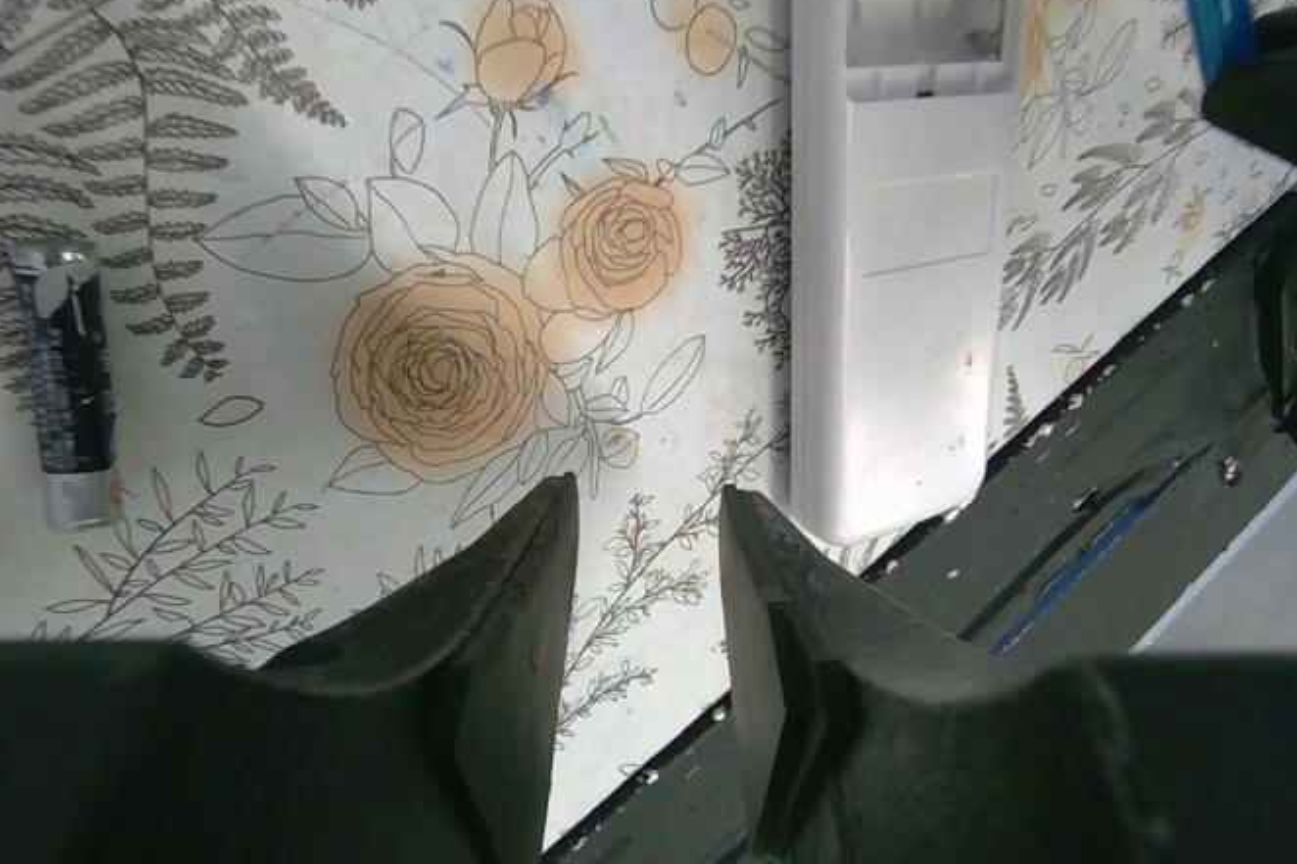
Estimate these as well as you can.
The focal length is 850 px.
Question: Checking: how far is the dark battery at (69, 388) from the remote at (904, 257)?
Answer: 15.0 cm

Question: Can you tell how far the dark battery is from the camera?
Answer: 11.7 cm

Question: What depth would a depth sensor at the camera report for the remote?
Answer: 17.8 cm

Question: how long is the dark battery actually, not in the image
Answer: 4.2 cm

